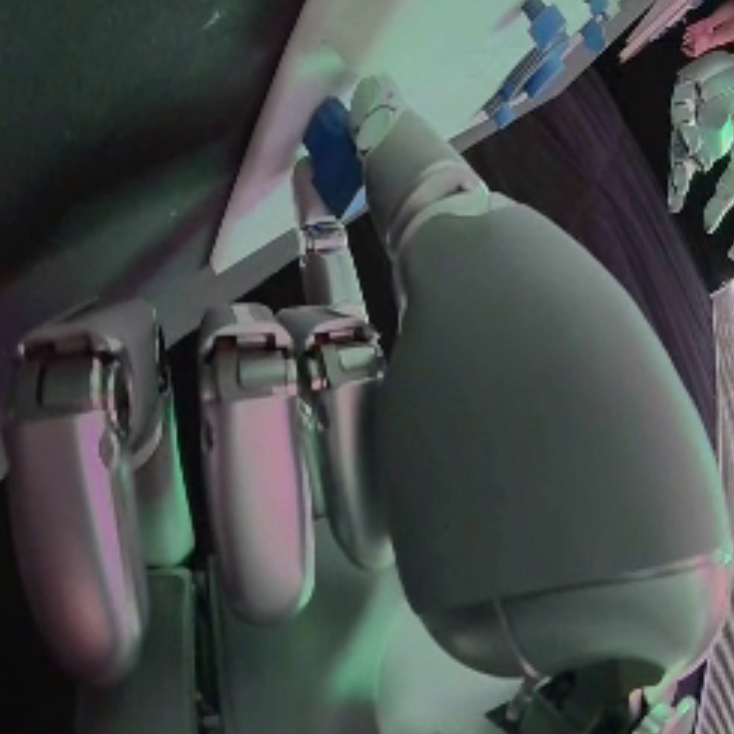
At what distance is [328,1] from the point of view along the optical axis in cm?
7.5

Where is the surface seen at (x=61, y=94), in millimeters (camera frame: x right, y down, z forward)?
(-57, -36, 55)

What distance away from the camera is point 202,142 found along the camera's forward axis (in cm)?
10.0

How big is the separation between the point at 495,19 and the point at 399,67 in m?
0.042

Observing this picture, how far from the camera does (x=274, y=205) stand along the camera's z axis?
160 mm

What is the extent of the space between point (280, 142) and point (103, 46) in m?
0.069

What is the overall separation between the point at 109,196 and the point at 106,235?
1.6 cm

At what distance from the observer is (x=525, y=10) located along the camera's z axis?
0.106 meters

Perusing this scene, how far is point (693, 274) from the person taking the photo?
185.3 centimetres

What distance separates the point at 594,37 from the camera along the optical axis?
0.262 metres

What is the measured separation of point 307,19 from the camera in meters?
0.080

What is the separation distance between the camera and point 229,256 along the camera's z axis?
0.173 meters

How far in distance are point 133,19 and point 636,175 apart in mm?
2412

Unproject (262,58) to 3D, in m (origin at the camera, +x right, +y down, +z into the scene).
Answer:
(-0.028, -0.061, 0.087)

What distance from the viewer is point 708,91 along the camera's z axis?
24.5 cm

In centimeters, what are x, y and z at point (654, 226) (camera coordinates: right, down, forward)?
(152.1, -54.4, 172.3)
